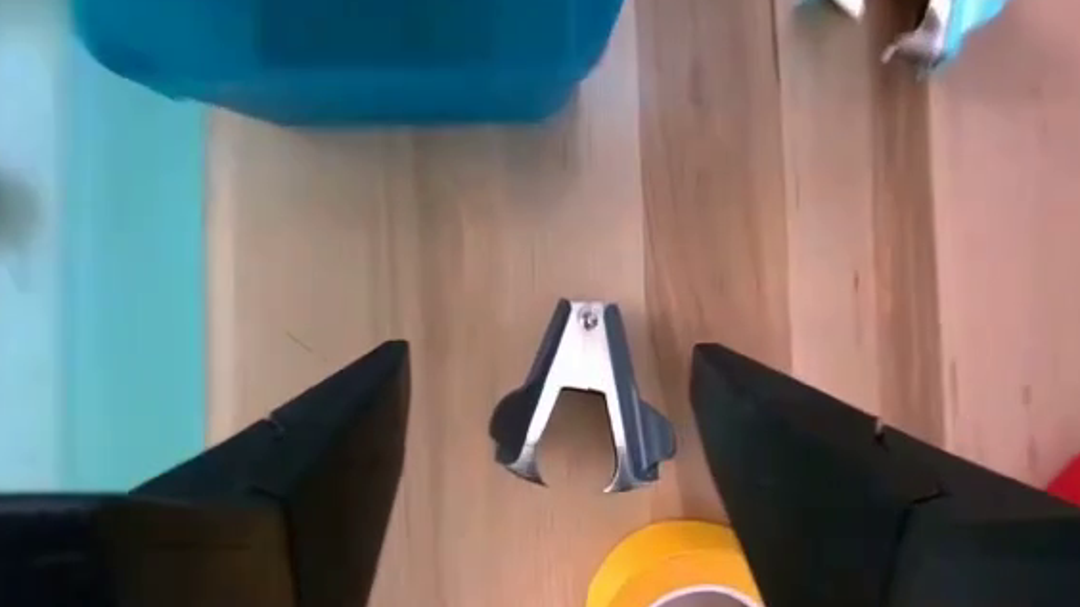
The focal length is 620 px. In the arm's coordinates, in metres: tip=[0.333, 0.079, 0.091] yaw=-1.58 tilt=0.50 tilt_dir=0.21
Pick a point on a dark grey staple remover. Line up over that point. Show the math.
Dark grey staple remover: pixel (583, 362)
Where the gripper would land: (565, 375)
Offset right in the image ~ 0.005 m
Offset up in the image ~ 0.003 m
Image right, in the arm's axes = (cos(yaw), sin(yaw)) = (cos(-1.58), sin(-1.58)) = (-0.009, -1.000)
Image up, in the arm's axes = (-sin(yaw), cos(yaw)) = (1.000, -0.009)
Move = offset right * image right + offset up * image up = 0.005 * (-0.009, -1.000) + 0.003 * (1.000, -0.009) = (0.003, -0.005) m
Goal = tip + move = (0.333, 0.079) + (0.003, -0.005) = (0.336, 0.074) m
Length of the move = sqrt(0.003**2 + (-0.005)**2) = 0.006 m
Lined up before moving (within 0.02 m)? 0.006 < 0.02, so yes
